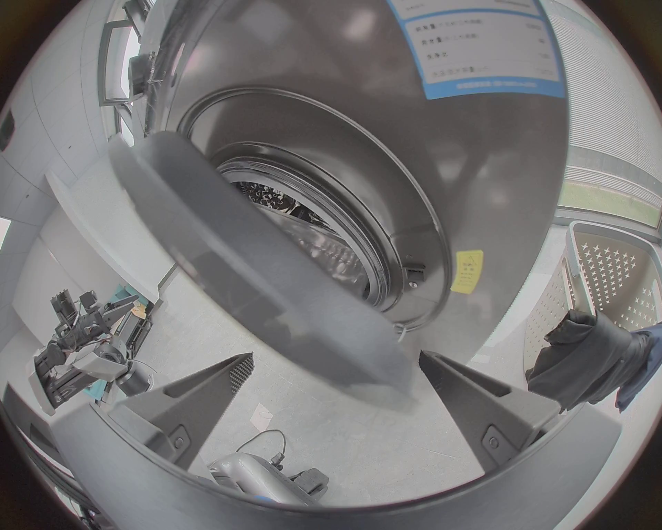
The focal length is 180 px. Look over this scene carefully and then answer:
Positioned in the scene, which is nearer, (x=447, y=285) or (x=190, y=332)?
(x=447, y=285)

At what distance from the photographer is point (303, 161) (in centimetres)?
11.7

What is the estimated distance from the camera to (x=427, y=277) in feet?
0.479

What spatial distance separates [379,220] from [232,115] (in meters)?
0.136

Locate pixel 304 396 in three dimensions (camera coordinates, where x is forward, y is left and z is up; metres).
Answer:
(0.544, 0.094, -0.467)

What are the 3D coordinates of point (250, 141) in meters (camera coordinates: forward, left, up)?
(0.118, 0.064, 0.098)

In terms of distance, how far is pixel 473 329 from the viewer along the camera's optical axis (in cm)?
16.7

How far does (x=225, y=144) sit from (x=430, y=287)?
0.232 m

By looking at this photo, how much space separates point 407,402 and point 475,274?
49.8 centimetres

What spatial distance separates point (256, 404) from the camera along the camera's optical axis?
581mm

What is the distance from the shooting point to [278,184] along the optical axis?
14.5 cm

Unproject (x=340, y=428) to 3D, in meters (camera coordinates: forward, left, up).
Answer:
(0.430, -0.028, -0.497)

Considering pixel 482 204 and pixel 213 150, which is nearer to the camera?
pixel 482 204

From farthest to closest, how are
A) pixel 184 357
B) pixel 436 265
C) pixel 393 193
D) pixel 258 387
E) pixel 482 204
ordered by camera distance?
1. pixel 184 357
2. pixel 258 387
3. pixel 436 265
4. pixel 393 193
5. pixel 482 204

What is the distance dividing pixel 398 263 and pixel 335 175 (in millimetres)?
90

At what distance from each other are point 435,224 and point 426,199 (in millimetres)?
19

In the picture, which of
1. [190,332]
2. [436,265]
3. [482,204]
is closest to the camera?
[482,204]

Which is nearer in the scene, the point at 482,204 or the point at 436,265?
the point at 482,204

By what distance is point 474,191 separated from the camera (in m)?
0.073

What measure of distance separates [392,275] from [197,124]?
239 mm

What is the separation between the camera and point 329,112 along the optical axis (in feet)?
0.254

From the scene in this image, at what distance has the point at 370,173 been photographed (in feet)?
0.324

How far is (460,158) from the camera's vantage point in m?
0.065
